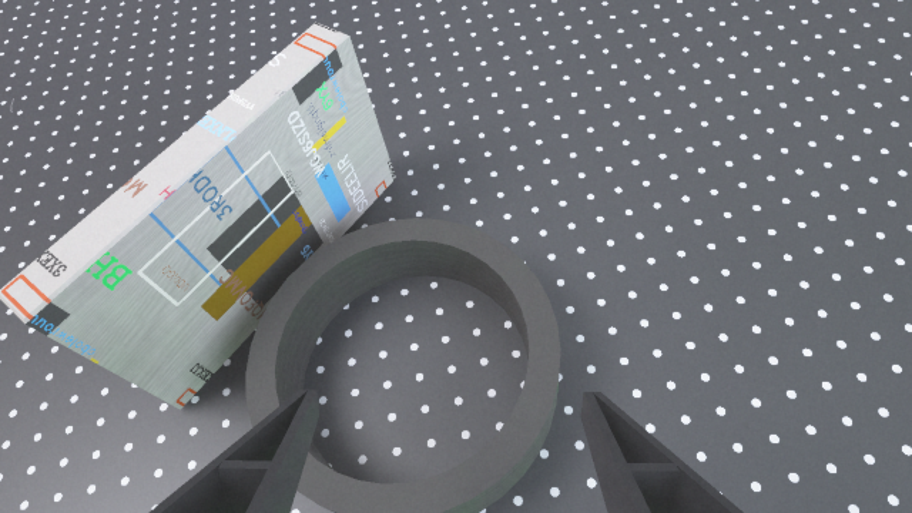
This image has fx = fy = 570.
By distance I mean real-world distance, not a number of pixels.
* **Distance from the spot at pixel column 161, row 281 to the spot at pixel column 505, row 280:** 10 centimeters
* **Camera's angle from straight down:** 32 deg
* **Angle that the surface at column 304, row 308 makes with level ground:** 89 deg
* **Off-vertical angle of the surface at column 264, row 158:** 0 deg
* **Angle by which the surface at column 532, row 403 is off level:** 0 deg
